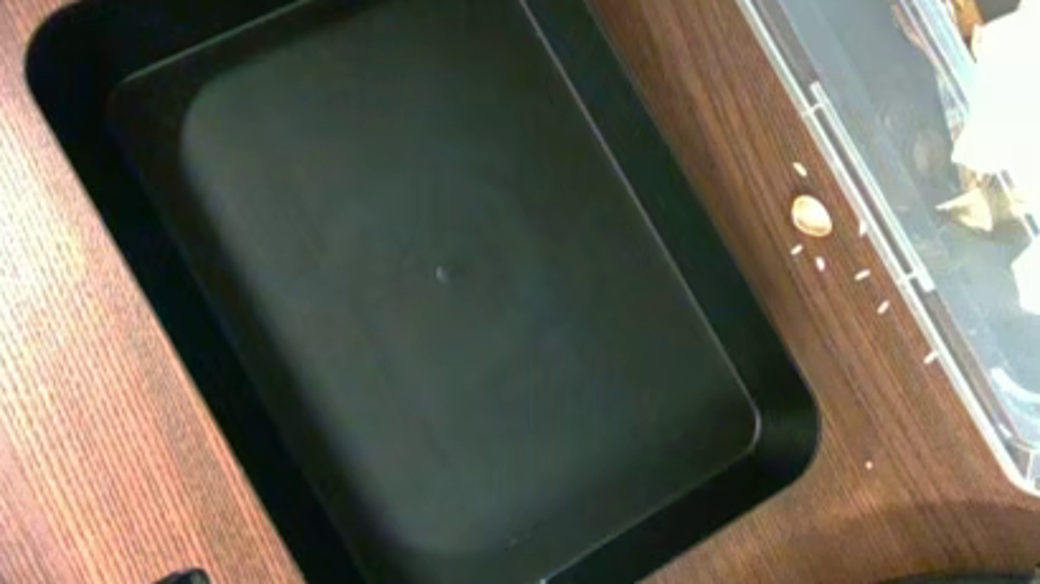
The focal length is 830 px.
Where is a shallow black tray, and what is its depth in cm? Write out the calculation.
Pixel: (465, 326)
Edge pixels: (198, 387), (655, 129)
Size in pixels = sqrt((655 - 198)**2 + (387 - 129)**2) = 525 px
Real size ~ 19.5 cm
Depth = focal length * real size / size in pixels = 830 * 19.5 / 525 = 30.8 cm
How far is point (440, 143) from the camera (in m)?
0.336
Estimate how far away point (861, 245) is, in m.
0.368
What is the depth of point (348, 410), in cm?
31.8
